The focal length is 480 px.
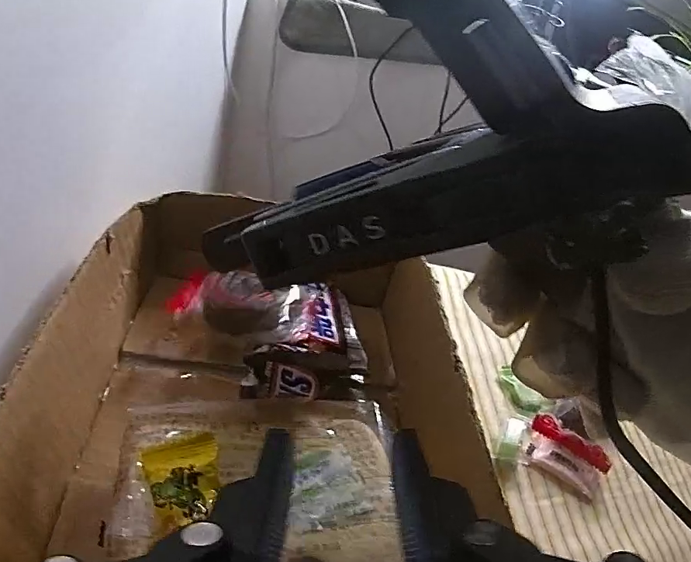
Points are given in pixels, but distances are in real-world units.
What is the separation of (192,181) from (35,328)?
33.3 centimetres

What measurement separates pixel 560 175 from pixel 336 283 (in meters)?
0.22

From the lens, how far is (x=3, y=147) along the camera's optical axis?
0.15 m

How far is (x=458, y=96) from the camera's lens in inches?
24.16

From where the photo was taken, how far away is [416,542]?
75 mm

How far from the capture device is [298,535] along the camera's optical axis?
142mm

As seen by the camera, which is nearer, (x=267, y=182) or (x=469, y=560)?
(x=469, y=560)

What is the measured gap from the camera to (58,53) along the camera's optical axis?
0.18m

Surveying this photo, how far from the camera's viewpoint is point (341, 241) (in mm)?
123

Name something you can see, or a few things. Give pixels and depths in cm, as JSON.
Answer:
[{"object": "striped cloth", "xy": [665, 545], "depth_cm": 19.5}, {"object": "pale green-white packet", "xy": [336, 480], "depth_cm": 16.5}, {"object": "cardboard box", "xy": [42, 395], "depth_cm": 15.5}, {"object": "yellow packet", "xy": [181, 473], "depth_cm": 14.1}]

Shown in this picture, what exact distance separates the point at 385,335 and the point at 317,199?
0.18 meters

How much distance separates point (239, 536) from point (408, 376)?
18.1 centimetres

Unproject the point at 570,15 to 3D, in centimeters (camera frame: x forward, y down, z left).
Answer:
(117.2, -82.2, -67.8)

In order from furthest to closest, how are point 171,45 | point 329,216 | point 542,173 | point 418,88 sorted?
point 418,88 > point 171,45 > point 329,216 > point 542,173

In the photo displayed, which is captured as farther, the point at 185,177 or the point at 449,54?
the point at 185,177

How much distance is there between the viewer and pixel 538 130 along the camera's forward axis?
3.97 inches

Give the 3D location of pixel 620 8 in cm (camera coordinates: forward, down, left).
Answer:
(112.9, -87.1, -85.2)

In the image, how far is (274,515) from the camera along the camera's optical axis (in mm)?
83
